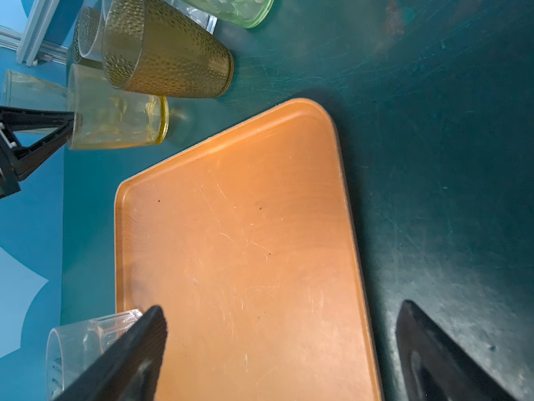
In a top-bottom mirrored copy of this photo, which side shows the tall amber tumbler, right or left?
Left.
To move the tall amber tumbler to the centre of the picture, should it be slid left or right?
Right.
